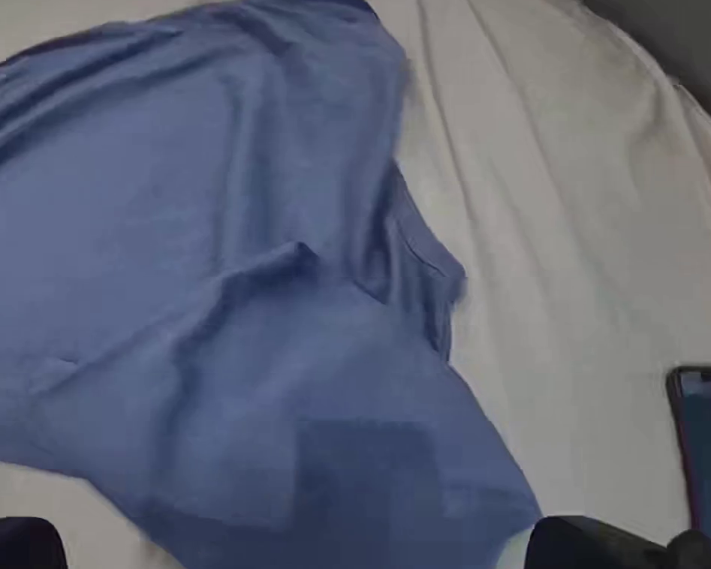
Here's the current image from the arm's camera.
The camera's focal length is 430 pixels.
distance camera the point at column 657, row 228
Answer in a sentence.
The estimated depth of the point at column 657, row 228 from the camera is 0.314 metres.
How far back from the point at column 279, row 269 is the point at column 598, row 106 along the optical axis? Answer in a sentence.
With the point at column 279, row 269 set to zero depth, the point at column 598, row 106 sits at 0.211 metres.
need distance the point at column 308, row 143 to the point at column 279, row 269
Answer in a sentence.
From the point at column 308, row 143 to the point at column 279, row 269 it is 0.130 metres.
